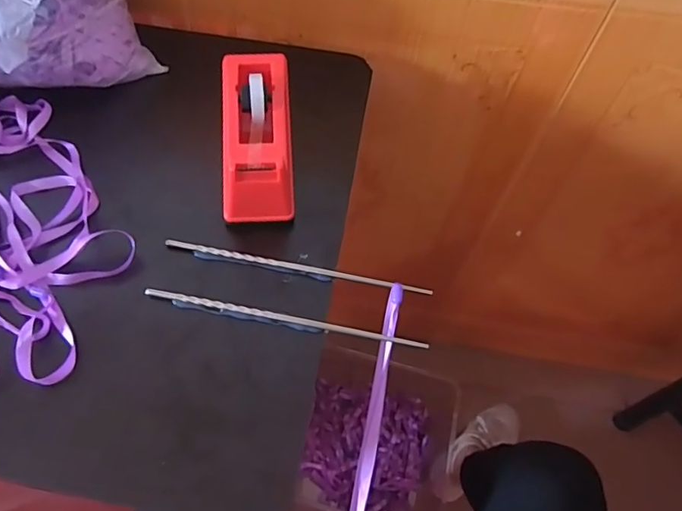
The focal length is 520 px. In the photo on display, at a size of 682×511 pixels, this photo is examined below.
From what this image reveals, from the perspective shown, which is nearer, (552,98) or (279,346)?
(279,346)

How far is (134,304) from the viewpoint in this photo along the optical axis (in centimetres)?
40.0

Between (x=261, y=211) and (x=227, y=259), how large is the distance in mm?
50

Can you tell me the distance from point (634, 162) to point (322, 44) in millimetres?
441

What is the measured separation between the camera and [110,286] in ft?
1.336

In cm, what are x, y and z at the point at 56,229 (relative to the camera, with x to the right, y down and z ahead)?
(-24.9, -2.2, 42.8)

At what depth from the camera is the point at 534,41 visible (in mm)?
603

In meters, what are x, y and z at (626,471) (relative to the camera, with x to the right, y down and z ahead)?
(0.607, 0.470, 1.178)

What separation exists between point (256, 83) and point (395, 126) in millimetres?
328

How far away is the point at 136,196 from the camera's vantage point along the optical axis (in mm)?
464

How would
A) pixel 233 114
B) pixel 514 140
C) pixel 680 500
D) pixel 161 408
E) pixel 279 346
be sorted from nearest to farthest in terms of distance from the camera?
pixel 161 408 → pixel 279 346 → pixel 233 114 → pixel 514 140 → pixel 680 500

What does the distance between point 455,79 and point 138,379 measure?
50.5 centimetres

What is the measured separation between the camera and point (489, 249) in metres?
0.944

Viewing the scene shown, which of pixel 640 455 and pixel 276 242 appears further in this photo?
pixel 640 455

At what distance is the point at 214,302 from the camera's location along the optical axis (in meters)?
0.402

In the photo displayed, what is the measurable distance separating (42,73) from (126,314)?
272 mm

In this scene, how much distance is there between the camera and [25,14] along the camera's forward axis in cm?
40.9

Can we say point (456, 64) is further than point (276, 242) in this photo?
Yes

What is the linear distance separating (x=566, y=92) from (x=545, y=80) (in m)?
0.031

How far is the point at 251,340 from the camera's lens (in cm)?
39.0

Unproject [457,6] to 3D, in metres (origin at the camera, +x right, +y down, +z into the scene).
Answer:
(0.121, -0.266, 0.578)

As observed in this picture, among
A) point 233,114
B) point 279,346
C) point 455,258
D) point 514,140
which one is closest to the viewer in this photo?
point 279,346

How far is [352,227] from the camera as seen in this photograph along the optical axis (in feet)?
3.009
